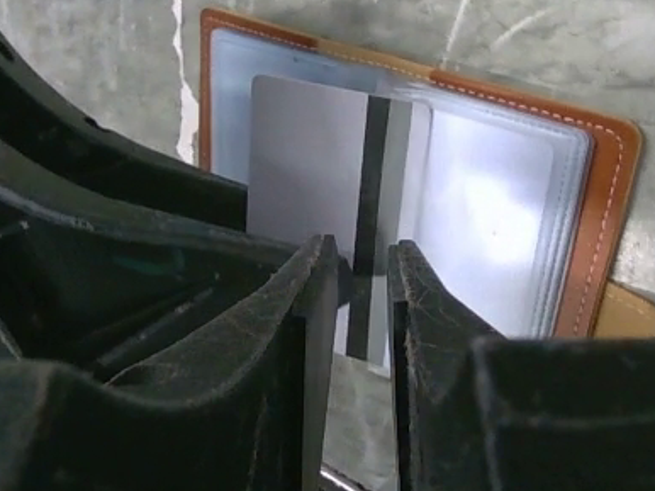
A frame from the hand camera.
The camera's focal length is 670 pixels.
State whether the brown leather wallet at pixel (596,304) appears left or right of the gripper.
To reach the brown leather wallet at pixel (596,304), the hand has to go right.
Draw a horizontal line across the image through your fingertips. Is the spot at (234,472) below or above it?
In the image, the spot at (234,472) is below the fingertips.
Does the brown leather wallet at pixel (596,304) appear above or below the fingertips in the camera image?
In the camera image, the brown leather wallet at pixel (596,304) is below the fingertips.
